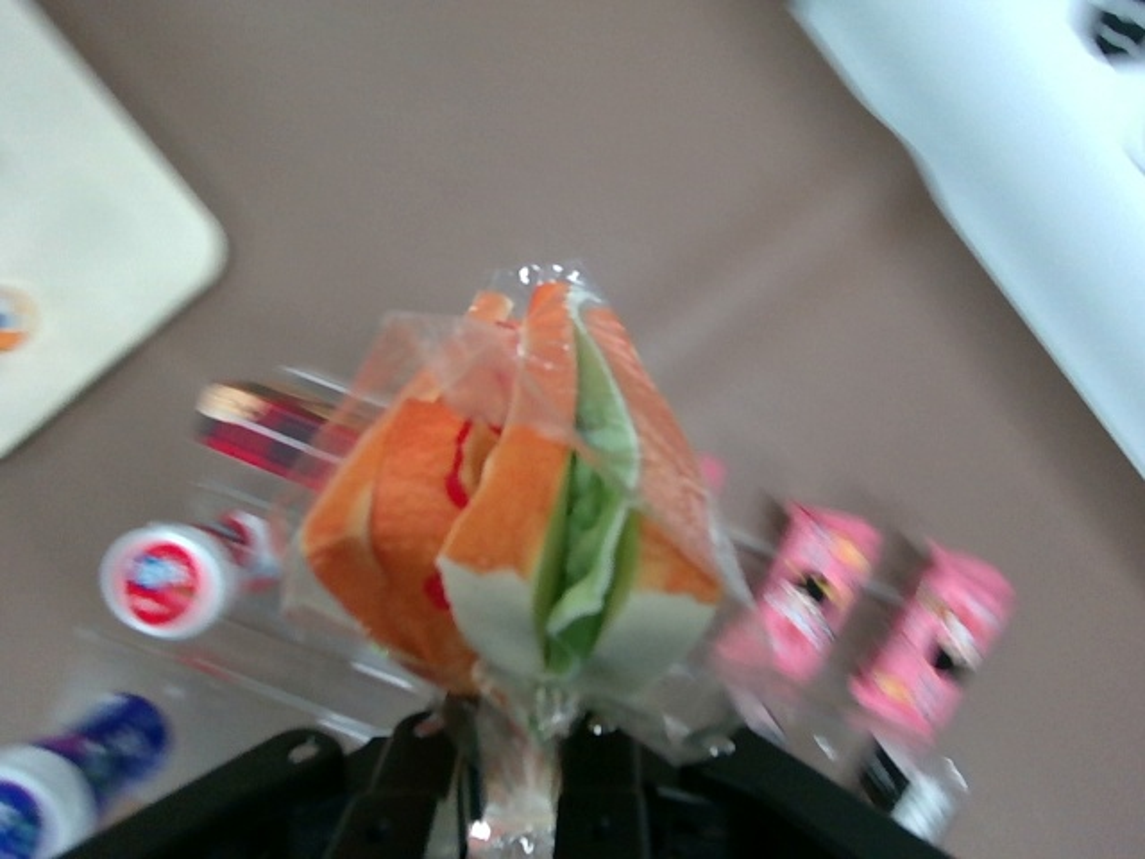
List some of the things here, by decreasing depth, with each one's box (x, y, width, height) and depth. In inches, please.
1. white laptop: [0, 0, 225, 458], 20.1 in
2. pink candy packet: [852, 544, 162, 195], 18.1 in
3. pink candy packet: [719, 505, 163, 179], 17.9 in
4. white capped bottle: [100, 510, 177, 129], 13.6 in
5. blue bottle: [0, 693, 170, 166], 11.6 in

